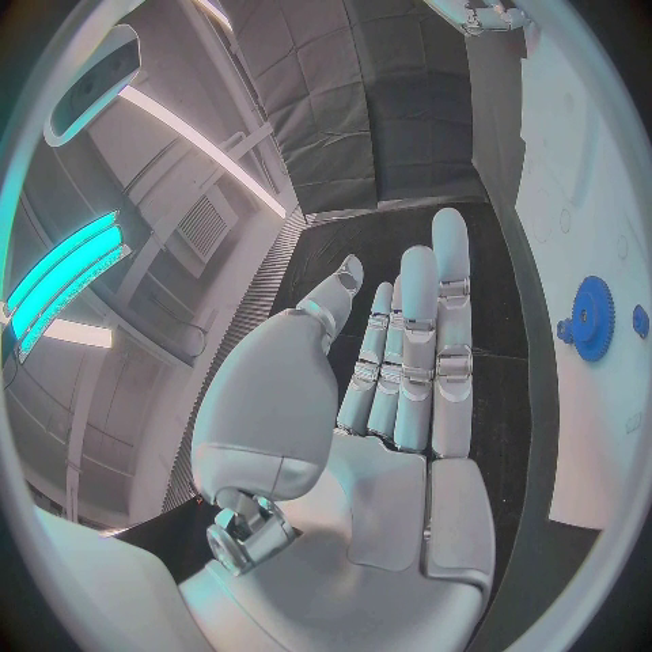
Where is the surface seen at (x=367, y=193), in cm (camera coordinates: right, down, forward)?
(26.4, -74.1, 113.8)

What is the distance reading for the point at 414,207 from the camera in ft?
3.45

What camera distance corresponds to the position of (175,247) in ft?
4.61

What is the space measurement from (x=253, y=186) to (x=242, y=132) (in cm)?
100.0

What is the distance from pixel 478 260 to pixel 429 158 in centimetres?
57.3

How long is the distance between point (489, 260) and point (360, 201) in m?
0.89

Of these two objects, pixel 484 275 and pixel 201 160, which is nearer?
pixel 484 275

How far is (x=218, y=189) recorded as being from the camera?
164.2 cm

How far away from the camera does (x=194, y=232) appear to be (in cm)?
153.9

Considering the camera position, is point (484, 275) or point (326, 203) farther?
point (326, 203)

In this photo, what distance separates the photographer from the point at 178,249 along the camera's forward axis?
56.33 inches

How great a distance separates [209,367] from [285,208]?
1587 millimetres

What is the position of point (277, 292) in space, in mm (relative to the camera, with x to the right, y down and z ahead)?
(-358, -195, 1255)

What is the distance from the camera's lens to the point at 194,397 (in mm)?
1156

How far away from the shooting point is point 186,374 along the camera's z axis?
1.32 meters

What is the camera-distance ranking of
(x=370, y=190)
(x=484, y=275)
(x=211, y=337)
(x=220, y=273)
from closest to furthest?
(x=484, y=275) → (x=370, y=190) → (x=211, y=337) → (x=220, y=273)

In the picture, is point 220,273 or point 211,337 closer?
point 211,337

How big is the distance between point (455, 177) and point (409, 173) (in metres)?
0.30

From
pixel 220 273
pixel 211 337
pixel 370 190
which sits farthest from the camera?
pixel 220 273

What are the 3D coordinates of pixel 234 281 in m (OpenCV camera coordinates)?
(-0.948, -0.367, 1.693)

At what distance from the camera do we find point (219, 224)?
1.77 m

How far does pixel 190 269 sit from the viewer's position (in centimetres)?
158.9

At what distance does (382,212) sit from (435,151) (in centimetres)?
48.4
